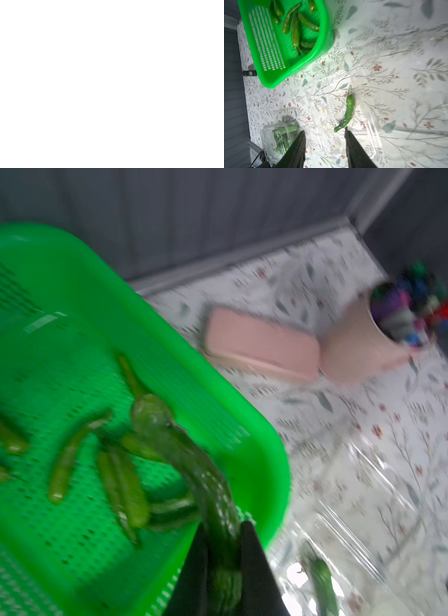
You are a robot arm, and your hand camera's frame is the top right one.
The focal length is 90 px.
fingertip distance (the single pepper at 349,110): 0.14 meters
